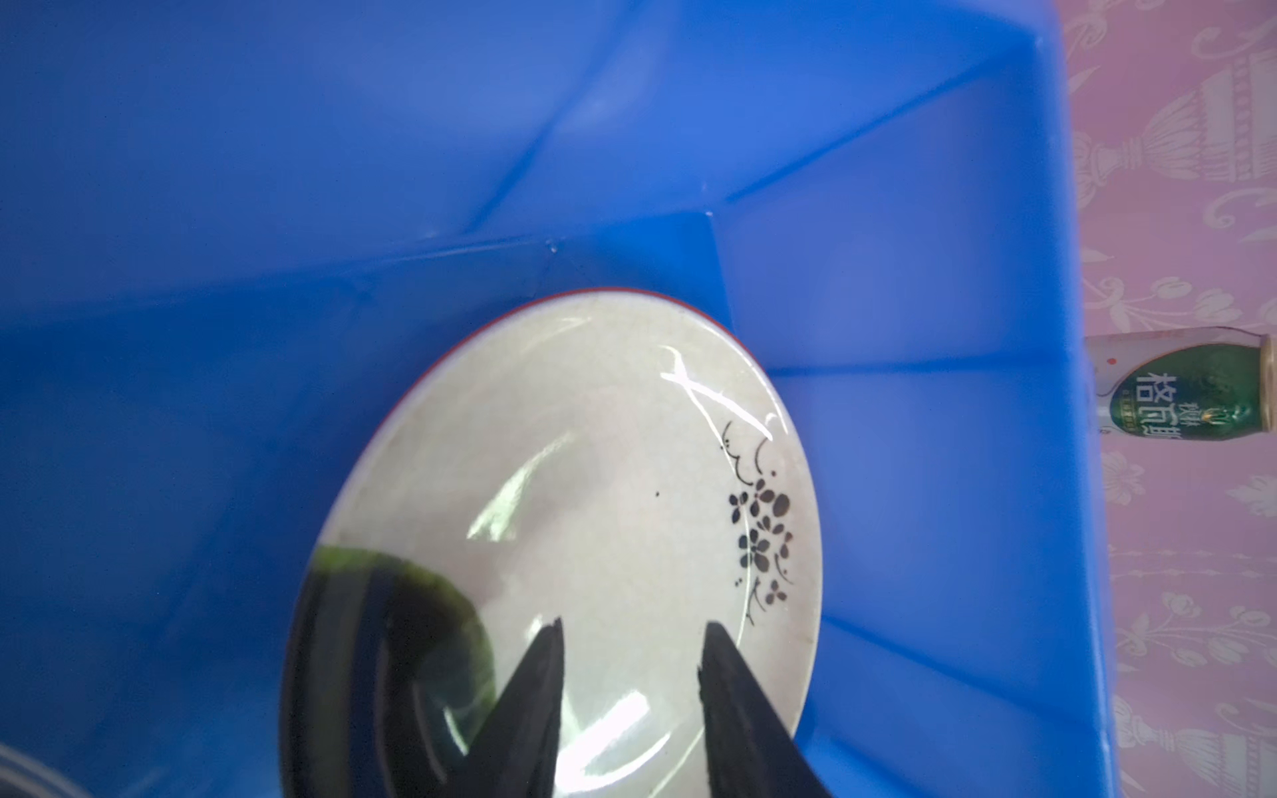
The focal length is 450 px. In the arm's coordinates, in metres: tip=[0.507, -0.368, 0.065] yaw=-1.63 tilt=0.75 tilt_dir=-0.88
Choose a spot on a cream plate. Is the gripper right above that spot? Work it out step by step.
Cream plate: at (582, 472)
Spot straight below the gripper: (563, 597)
Gap right in the picture ~ 0.006 m
Gap up in the picture ~ 0.031 m
Picture right, in the arm's axes = (cos(yaw), sin(yaw)) = (cos(-1.63), sin(-1.63)) = (-0.059, -0.998)
Picture up, in the arm's axes = (-sin(yaw), cos(yaw)) = (0.998, -0.059)
Move = gap right * picture right + gap up * picture up = 0.006 * (-0.059, -0.998) + 0.031 * (0.998, -0.059) = (0.031, -0.008) m
New position = tip + move = (0.507, -0.368) + (0.031, -0.008) = (0.538, -0.376) m
Length of the move = sqrt(0.031**2 + (-0.008)**2) = 0.032 m
Lined up (within 0.02 m)? 0.032 >= 0.02, so no
